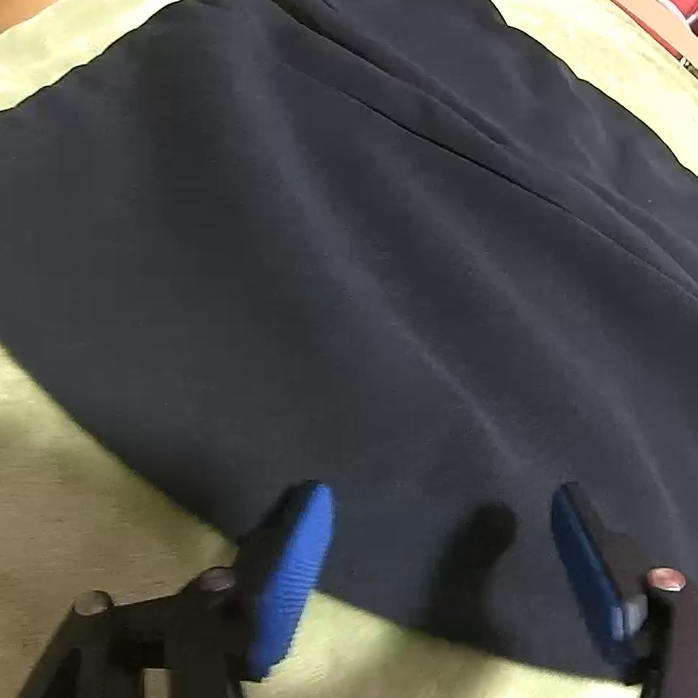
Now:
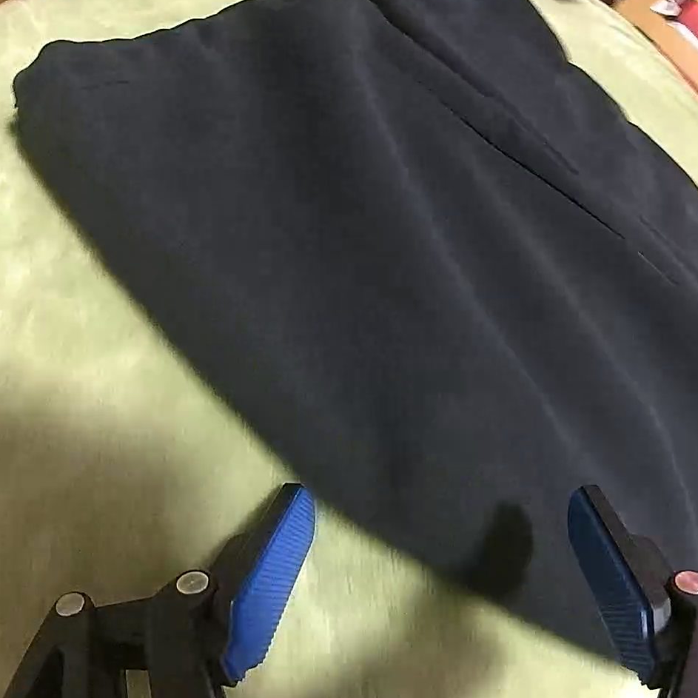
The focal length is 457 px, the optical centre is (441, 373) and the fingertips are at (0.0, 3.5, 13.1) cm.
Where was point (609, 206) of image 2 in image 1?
[549, 177]
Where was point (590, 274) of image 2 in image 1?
[526, 256]
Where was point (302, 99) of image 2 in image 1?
[192, 126]
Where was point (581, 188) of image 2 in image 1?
[514, 162]
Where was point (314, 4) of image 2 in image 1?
[201, 20]
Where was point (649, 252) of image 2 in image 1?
[599, 221]
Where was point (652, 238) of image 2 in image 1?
[602, 205]
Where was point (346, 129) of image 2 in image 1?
[242, 147]
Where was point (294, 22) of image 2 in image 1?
[180, 45]
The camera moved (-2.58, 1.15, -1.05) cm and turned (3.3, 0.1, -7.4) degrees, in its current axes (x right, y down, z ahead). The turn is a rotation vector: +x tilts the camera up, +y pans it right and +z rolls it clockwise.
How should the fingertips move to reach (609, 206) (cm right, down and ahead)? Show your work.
In image 1: (549, 177)
Lens distortion: too large to triangulate
Depth by eye ~ 21.8 cm
Right of the camera ~ 8.8 cm
Down from the camera ~ -8.9 cm
Offset = (right, down, depth) - fingertips = (8.8, -8.9, 21.8) - (0.0, 3.5, 13.1) = (8.8, -12.4, 8.7) cm
Is that point where the fingertips would close? no
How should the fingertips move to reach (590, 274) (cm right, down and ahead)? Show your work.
In image 1: (526, 256)
Lens distortion: too large to triangulate
Depth by eye ~ 19.8 cm
Right of the camera ~ 6.8 cm
Down from the camera ~ -4.5 cm
Offset = (right, down, depth) - fingertips = (6.8, -4.5, 19.8) - (0.0, 3.5, 13.1) = (6.8, -8.0, 6.7) cm
Is that point where the fingertips would close? no
